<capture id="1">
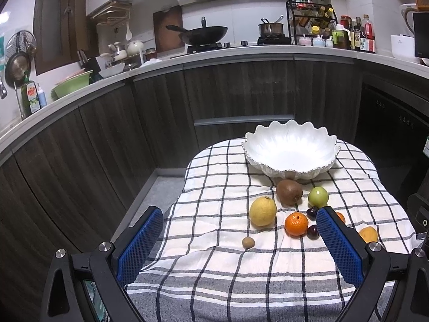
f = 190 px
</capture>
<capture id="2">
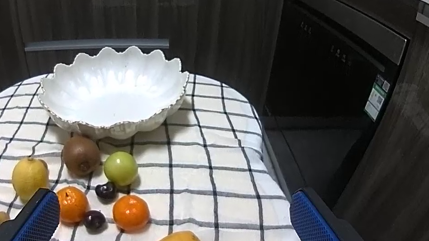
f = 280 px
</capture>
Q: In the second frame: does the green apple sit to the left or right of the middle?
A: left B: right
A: A
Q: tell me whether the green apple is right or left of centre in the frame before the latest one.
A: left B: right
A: B
